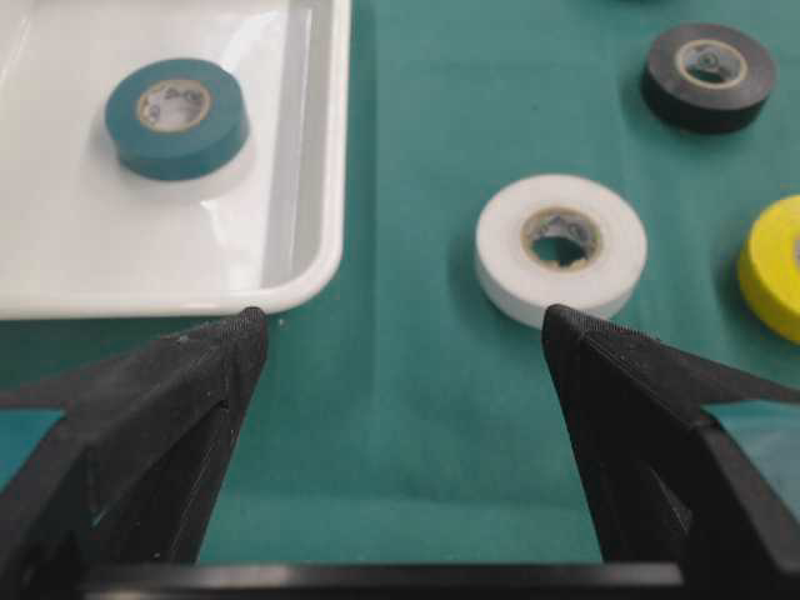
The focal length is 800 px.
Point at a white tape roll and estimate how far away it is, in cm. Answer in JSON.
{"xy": [545, 206], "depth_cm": 37.0}
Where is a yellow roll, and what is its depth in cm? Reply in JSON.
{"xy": [770, 255], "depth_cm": 35.2}
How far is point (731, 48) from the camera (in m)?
0.423
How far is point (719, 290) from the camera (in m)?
0.364
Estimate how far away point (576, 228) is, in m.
0.371
